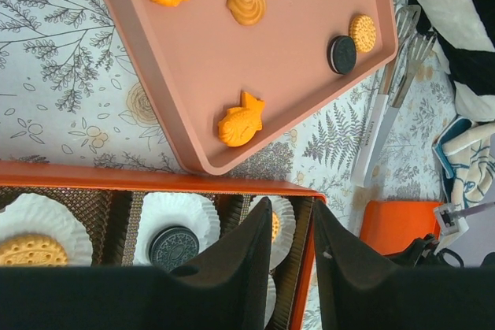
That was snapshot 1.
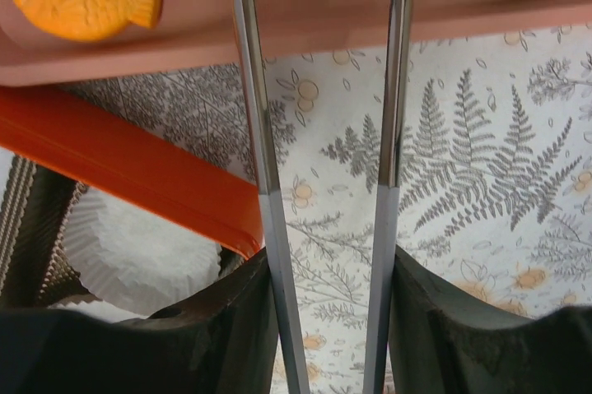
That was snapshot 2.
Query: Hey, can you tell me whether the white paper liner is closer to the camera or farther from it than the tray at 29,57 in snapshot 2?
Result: farther
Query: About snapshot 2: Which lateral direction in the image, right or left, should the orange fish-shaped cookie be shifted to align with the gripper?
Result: right
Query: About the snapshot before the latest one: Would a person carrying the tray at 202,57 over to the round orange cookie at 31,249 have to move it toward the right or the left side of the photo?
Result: left
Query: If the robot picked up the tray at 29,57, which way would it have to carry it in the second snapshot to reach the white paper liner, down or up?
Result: down
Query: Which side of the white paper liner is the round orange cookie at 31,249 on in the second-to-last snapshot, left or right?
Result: left
